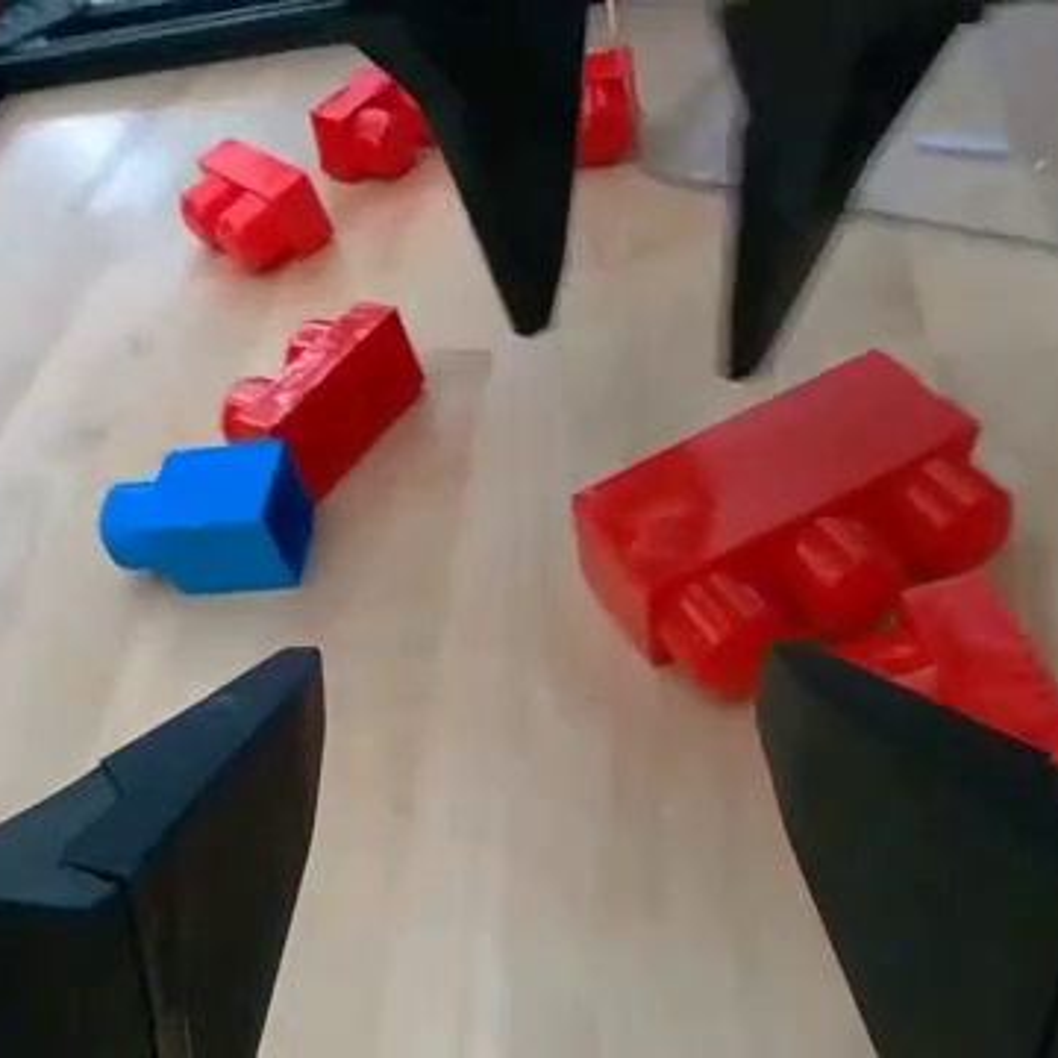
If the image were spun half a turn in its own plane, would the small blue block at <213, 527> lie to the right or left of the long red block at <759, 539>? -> Right.
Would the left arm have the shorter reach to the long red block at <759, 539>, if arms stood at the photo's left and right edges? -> No.
